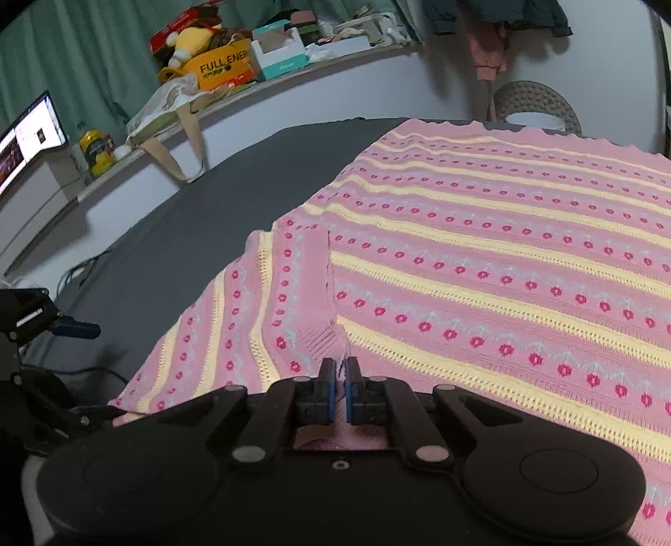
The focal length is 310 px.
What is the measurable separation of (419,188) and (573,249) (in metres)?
0.162

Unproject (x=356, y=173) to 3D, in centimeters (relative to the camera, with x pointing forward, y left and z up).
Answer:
(35.1, -1.8, 13.8)

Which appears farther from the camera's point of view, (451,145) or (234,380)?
(451,145)

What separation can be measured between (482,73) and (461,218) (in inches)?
44.56

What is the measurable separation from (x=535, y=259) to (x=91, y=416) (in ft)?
1.109

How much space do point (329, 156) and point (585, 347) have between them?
450 mm

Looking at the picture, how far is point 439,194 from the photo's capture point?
10.93 inches

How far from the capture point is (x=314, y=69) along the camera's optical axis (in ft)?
2.589

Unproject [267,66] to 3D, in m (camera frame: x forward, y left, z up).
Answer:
(0.769, 0.230, 0.696)

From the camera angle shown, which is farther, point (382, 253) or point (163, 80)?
point (163, 80)

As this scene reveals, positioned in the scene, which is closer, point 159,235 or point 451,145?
point 451,145

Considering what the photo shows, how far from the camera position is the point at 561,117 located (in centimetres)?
100.8

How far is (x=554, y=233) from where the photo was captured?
199 millimetres

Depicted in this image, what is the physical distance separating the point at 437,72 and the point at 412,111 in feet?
0.939

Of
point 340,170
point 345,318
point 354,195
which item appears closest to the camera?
point 345,318

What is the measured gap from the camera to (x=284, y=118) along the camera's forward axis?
2.618ft

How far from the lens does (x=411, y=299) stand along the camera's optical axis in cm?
19.7

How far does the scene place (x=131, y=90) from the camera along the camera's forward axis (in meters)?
0.833

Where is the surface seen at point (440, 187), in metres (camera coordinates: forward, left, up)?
(0.285, -0.097, 0.100)

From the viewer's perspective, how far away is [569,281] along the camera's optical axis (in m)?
0.167

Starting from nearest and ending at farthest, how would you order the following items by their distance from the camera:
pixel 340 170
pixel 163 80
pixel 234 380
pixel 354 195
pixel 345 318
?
pixel 234 380 → pixel 345 318 → pixel 354 195 → pixel 340 170 → pixel 163 80

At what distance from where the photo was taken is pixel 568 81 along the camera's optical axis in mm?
871

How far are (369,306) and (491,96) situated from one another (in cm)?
140.8
